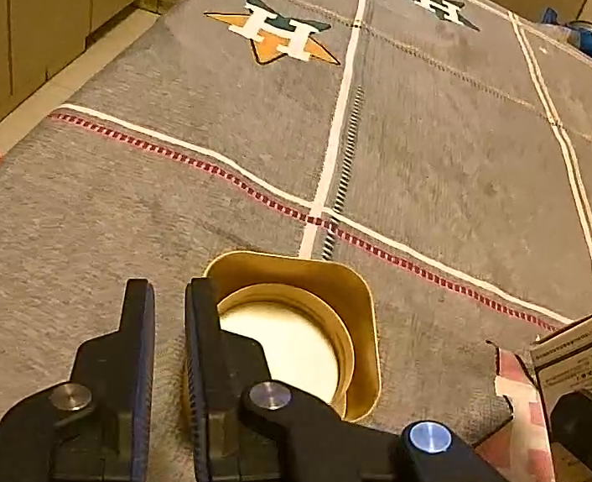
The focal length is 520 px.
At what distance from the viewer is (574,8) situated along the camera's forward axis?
1.365 meters

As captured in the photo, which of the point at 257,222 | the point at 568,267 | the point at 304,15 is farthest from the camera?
the point at 304,15

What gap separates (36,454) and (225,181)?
0.643 ft

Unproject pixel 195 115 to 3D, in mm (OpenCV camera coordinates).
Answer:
(-54, -68, 271)

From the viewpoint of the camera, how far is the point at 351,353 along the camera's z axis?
0.185 m

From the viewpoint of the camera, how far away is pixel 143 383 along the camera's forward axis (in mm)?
83

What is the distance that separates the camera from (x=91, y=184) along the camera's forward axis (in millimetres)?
219

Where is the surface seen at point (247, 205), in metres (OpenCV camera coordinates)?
(-0.023, -0.017, 0.244)

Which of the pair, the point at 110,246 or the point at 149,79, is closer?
the point at 110,246

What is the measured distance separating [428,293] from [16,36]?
1189 millimetres

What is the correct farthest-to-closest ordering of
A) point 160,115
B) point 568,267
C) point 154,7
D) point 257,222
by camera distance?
point 154,7 → point 568,267 → point 160,115 → point 257,222

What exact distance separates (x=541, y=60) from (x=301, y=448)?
1.982 ft

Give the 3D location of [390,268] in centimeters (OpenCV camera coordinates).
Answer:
(4.7, 1.4, 25.2)

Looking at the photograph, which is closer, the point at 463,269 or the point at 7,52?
the point at 463,269

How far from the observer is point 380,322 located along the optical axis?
0.746ft

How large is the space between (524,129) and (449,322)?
24.0cm

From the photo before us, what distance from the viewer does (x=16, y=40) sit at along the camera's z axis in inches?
41.08

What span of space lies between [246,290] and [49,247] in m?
0.082

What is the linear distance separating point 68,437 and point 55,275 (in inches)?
5.22

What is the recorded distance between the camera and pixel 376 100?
34.8cm

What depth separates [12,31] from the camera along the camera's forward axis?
1009 mm

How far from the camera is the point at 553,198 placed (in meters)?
0.351

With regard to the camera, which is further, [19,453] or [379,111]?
[379,111]
